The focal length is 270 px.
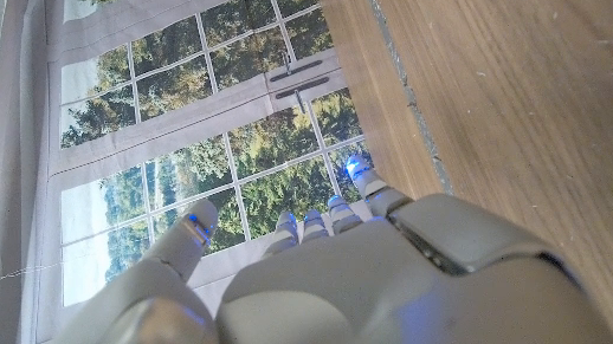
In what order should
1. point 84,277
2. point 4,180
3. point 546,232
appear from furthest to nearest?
1. point 4,180
2. point 84,277
3. point 546,232

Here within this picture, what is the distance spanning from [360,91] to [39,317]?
0.742 metres

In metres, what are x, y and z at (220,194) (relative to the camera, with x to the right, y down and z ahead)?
(-0.181, 0.044, 0.553)

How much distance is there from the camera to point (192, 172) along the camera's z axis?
573mm

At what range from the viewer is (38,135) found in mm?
637

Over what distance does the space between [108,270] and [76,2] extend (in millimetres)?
728

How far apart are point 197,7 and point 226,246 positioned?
573 millimetres

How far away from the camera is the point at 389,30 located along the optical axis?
0.964 ft

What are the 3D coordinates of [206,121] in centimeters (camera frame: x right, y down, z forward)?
(-23.0, -10.7, 60.4)

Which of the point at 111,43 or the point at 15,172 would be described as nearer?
the point at 15,172

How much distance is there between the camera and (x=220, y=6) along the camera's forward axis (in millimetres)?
683

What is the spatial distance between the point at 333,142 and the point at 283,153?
107 millimetres

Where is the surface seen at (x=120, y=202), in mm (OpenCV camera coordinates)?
(-408, 62, 569)

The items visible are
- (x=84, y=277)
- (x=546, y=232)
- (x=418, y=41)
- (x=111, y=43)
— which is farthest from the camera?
(x=111, y=43)

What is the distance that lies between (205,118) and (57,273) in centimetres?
42.2

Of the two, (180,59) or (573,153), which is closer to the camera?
(573,153)

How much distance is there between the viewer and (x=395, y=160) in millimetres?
392

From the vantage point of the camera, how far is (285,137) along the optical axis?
574 mm

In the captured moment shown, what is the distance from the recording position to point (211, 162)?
1.887 ft

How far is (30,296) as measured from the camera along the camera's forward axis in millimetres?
524

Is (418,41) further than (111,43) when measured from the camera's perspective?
No

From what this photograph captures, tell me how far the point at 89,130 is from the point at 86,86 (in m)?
0.122

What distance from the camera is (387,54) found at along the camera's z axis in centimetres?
31.8
